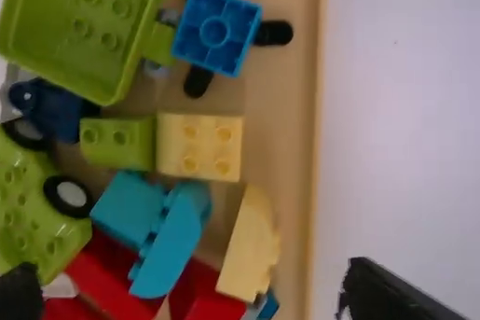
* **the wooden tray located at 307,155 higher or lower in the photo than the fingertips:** higher
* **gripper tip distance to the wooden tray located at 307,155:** 11.3cm
